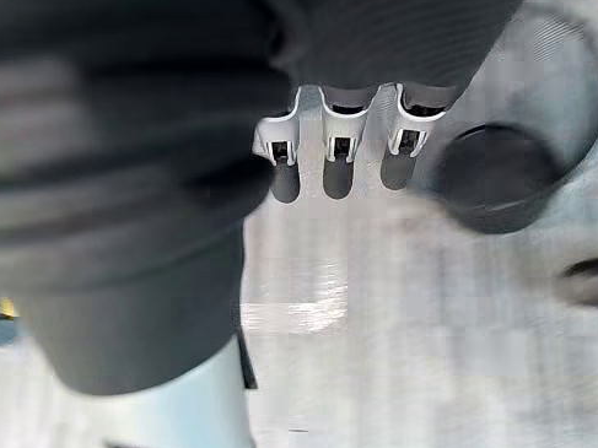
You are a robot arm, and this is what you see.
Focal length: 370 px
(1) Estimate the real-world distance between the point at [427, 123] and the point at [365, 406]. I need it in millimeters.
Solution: approx. 607 mm
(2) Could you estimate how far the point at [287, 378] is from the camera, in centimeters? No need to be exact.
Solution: approx. 70 cm
